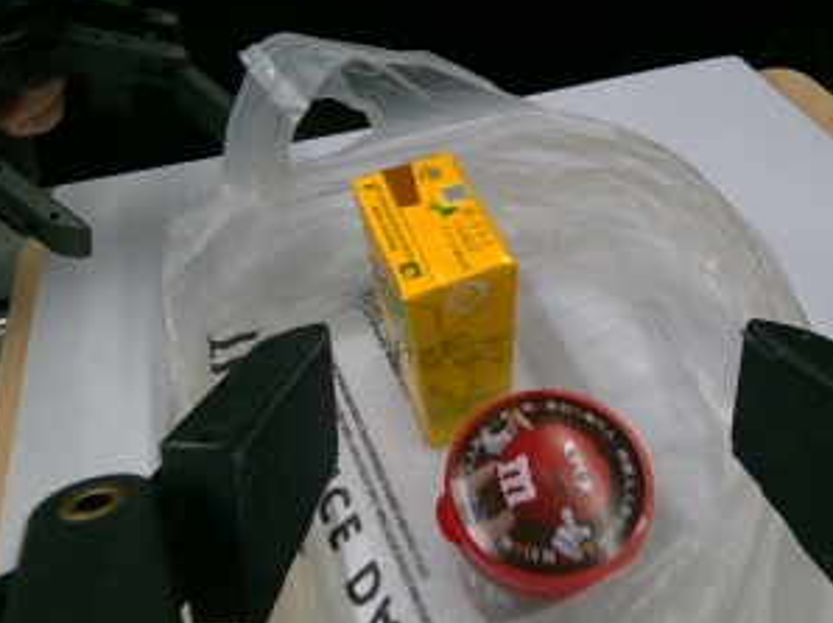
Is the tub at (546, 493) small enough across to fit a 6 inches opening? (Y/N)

Y

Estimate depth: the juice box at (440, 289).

About 19 centimeters.

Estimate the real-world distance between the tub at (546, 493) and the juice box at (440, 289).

That's roughly 7 centimeters.

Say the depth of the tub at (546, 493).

About 18 centimeters from the camera.

